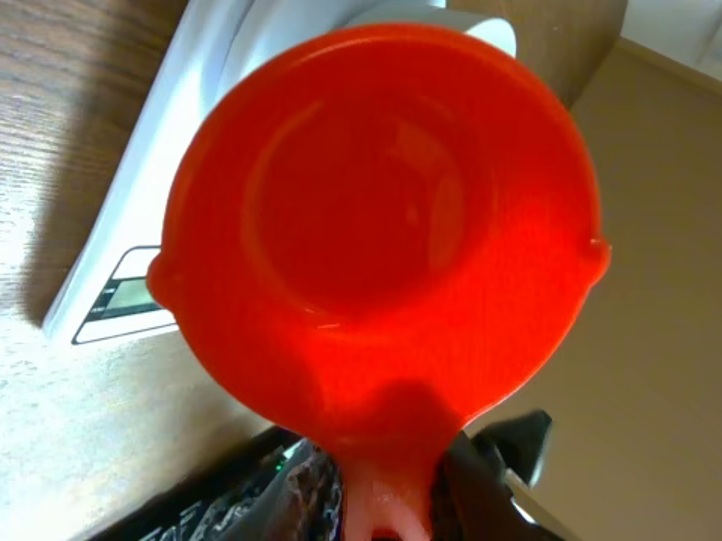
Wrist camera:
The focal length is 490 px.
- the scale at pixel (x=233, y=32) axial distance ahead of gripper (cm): 10.6
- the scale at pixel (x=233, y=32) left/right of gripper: left
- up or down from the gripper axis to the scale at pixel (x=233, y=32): up
